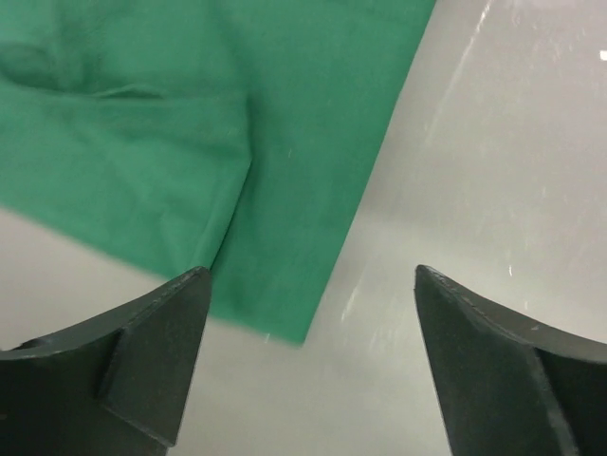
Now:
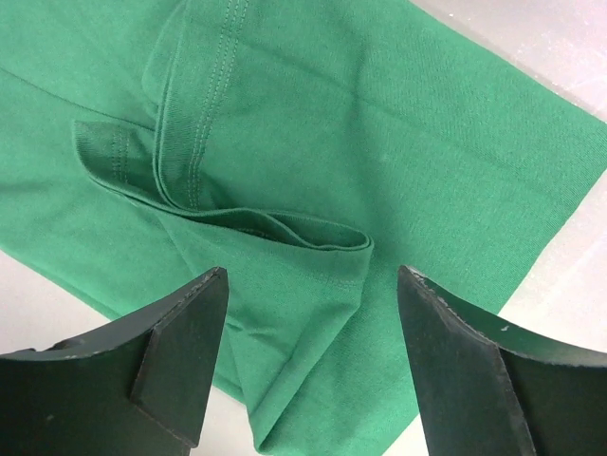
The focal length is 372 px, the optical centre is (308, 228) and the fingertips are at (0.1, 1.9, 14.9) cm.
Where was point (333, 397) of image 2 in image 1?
[253, 251]
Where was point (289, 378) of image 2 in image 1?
[208, 242]
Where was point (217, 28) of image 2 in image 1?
out of view
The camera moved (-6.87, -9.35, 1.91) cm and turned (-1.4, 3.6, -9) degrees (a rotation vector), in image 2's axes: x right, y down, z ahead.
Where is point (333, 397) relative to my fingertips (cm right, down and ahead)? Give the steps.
In image 1: (253, 251)
Lens distortion: small
Without the rotation = (253, 251) rotated by (1.4, -3.6, 9) degrees = (227, 231)
Parallax in y = 231 - 397 = -166 px
Pixels from centre = 231 - 228 = 3 px
Depth = (focal length · move down - pixels from centre · move ahead) / parallax = (372 · (-9.35) - 3 · 1.91) / (-166) = (-3478.2 - 5.73) / (-166) = -3483.93 / (-166) = 21.0 cm
Right of the camera = (x - centre x) · depth / focal length = (333 - 308) · 21.0 / 372 = 1.4 cm
Down from the camera = (y - centre y) · depth / focal length = (397 - 228) · 21.0 / 372 = 9.5 cm
Offset = (right, down, depth) - fingertips = (1.4, 9.5, 21.0) - (0.1, 1.9, 14.9) = (1.3, 7.6, 6.1) cm
Would the fingertips close on that exact spot? no
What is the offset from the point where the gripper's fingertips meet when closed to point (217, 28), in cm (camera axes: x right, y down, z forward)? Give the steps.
In image 1: out of view, so can't triangulate
Estimated depth ≈ 17.5 cm
Right of the camera = (x - centre x) · depth / focal length = (217 - 308) · 17.5 / 372 = -4.3 cm
Down from the camera = (y - centre y) · depth / focal length = (28 - 228) · 17.5 / 372 = -9.4 cm
Offset = (right, down, depth) - fingertips = (-4.3, -9.4, 17.5) - (0.1, 1.9, 14.9) = (-4.4, -11.3, 2.6) cm
Would the fingertips close on that exact spot? no
